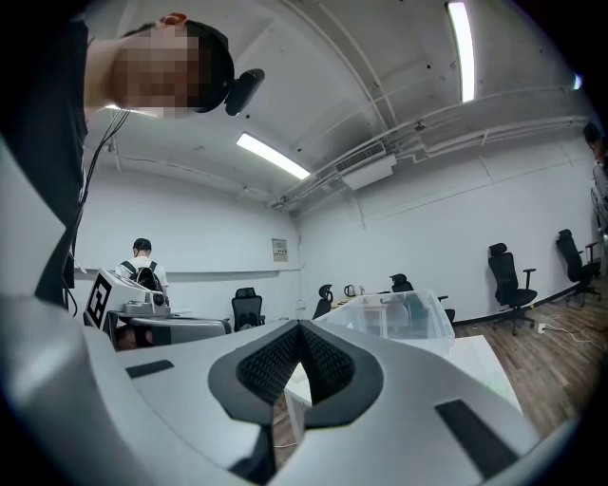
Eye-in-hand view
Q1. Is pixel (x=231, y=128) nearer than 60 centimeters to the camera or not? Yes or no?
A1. no

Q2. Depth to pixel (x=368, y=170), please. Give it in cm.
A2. roughly 216.9 centimeters

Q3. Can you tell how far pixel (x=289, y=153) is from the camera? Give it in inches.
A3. roughly 91.3 inches

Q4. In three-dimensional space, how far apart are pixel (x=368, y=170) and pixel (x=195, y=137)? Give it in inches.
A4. roughly 108.6 inches

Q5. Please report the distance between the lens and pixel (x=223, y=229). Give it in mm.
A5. roughly 2374 millimeters

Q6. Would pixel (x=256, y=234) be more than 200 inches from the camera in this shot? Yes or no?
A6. no

